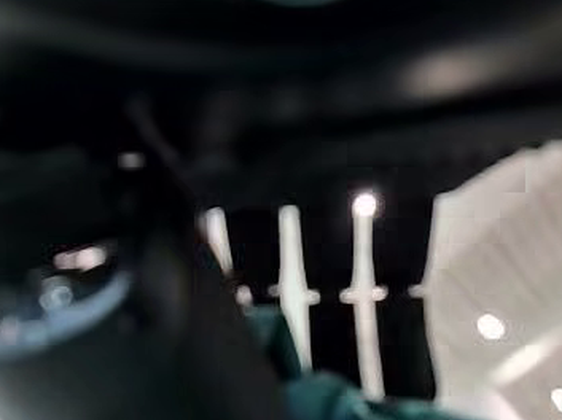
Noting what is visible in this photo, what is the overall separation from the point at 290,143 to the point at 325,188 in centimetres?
1.3

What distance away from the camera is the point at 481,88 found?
5.3 cm

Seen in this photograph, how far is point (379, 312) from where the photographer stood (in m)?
0.122

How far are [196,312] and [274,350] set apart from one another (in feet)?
0.125

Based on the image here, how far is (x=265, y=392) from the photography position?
0.068 m

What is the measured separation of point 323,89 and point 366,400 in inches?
2.25

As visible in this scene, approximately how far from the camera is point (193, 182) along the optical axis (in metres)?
0.066

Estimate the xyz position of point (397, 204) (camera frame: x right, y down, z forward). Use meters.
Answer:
(0.026, -0.001, 0.107)

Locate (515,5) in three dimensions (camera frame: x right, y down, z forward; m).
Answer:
(0.022, -0.019, 0.046)

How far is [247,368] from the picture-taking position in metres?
0.066

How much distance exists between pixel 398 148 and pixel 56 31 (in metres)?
0.038

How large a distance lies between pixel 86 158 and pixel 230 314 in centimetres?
2.6

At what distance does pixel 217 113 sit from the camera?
0.056 m

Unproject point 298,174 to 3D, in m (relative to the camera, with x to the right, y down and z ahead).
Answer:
(0.002, -0.005, 0.065)

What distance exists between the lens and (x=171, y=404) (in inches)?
2.22

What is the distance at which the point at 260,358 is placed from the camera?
0.229 feet

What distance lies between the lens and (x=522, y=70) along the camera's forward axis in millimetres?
51
